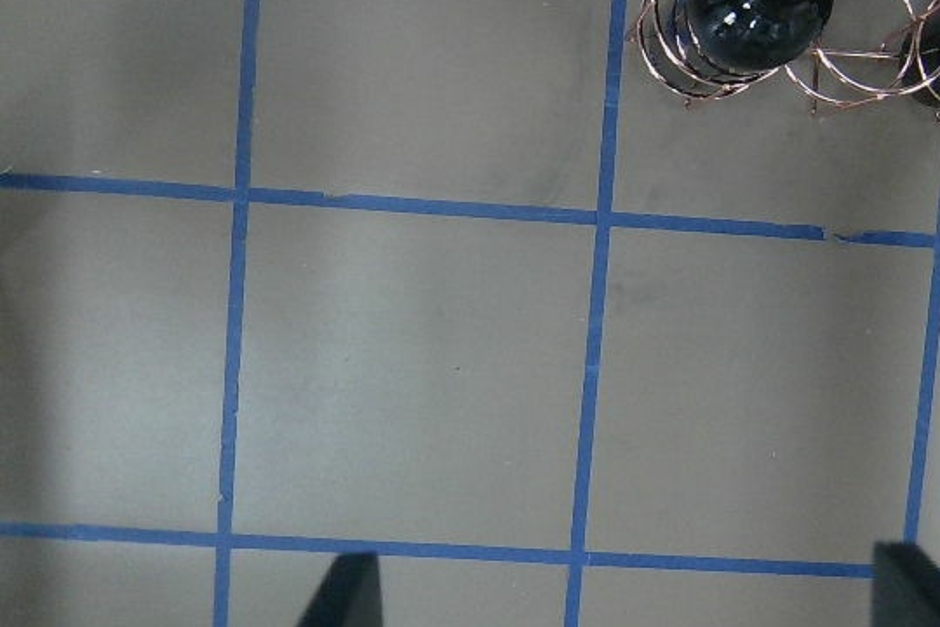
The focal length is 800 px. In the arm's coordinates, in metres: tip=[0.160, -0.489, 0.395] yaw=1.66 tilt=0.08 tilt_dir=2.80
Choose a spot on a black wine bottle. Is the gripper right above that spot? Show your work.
Black wine bottle: at (752, 6)
Going straight down, the gripper lands at: (560, 341)
Error right in the image ~ 0.084 m
Error up in the image ~ 0.172 m
Image right, in the arm's axes = (cos(yaw), sin(yaw)) = (cos(1.66), sin(1.66)) = (-0.089, 0.996)
Image up, in the arm's axes = (-sin(yaw), cos(yaw)) = (-0.996, -0.089)
Move = error right * image right + error up * image up = 0.084 * (-0.089, 0.996) + 0.172 * (-0.996, -0.089) = (-0.179, 0.068) m
Target = tip + move = (0.160, -0.489) + (-0.179, 0.068) = (-0.019, -0.421) m
Distance to move = sqrt((-0.179)**2 + 0.068**2) = 0.191 m
Lined up (within 0.02 m)? 0.191 >= 0.02, so no
